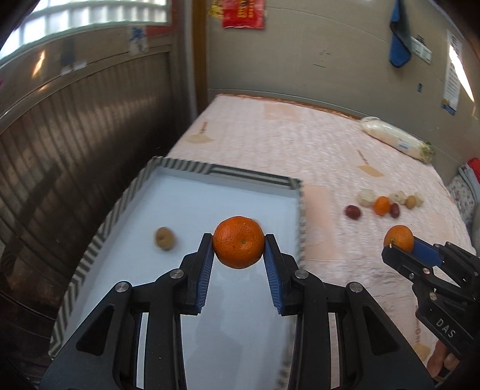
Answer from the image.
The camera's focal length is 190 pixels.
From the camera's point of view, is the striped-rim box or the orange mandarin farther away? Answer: striped-rim box
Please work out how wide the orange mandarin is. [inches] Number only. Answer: 1.2
